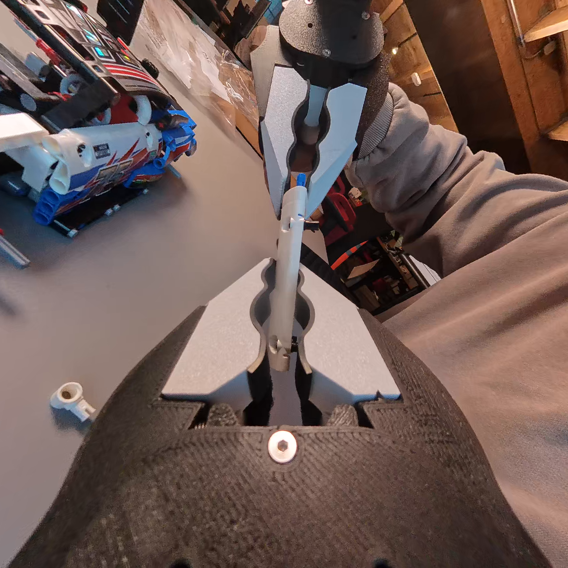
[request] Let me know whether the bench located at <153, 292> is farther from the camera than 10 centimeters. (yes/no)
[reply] yes
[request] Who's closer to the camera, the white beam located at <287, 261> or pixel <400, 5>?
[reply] The white beam located at <287, 261> is the nearer one.
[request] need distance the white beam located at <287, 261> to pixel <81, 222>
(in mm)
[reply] Roughly 119 millimeters in a straight line.
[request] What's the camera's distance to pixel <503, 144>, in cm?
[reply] Around 341.4 centimeters.
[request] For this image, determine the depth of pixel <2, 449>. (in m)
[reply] Looks like 0.078 meters.
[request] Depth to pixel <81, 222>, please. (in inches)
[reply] Looks like 5.3 inches.
